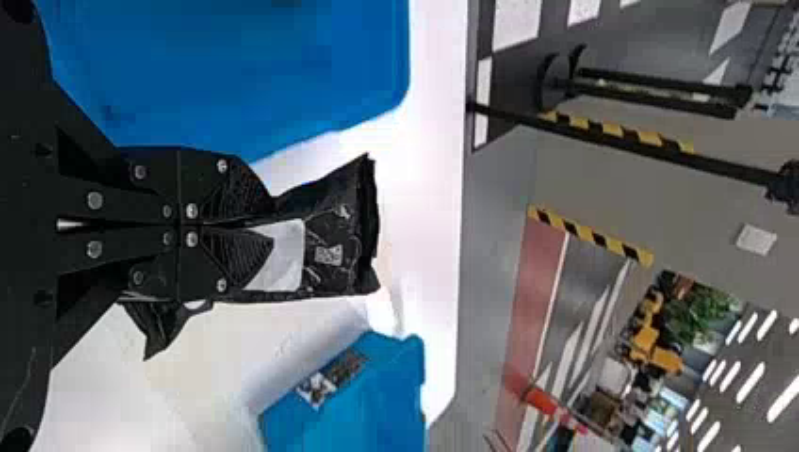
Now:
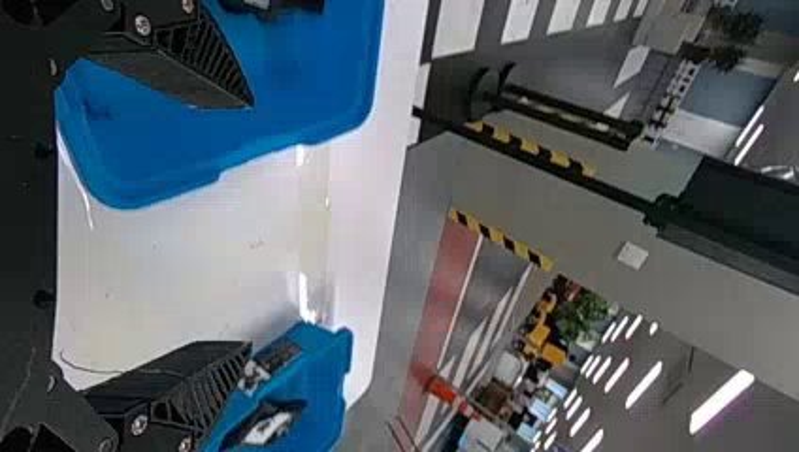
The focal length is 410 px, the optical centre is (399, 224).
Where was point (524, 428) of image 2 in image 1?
[640, 443]
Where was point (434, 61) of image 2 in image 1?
[495, 54]
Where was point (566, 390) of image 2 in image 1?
[687, 400]
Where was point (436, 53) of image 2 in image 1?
[496, 46]
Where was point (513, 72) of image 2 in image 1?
[585, 54]
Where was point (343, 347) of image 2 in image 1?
[415, 355]
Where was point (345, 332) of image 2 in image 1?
[415, 339]
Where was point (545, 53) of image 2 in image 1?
[621, 28]
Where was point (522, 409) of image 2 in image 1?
[635, 422]
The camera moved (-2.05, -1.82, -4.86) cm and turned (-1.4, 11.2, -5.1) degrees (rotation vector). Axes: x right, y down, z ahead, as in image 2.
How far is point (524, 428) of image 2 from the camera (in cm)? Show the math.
Same point in image 1: (640, 443)
Lens distortion: small
Corrected for the turn = (640, 443) rotated by (1.4, -11.2, 5.1) degrees = (523, 428)
Disparity in x = 523 - 524 = -1 px, too small to triangulate
Depth ≈ 929.6 cm
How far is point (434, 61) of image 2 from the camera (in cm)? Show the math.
Same point in image 1: (495, 54)
Lens distortion: small
Corrected for the turn = (495, 54) rotated by (1.4, -11.2, 5.1) degrees = (429, 53)
Disparity in y = 53 - 61 = -8 px, too small to triangulate
Depth ≈ 195.2 cm
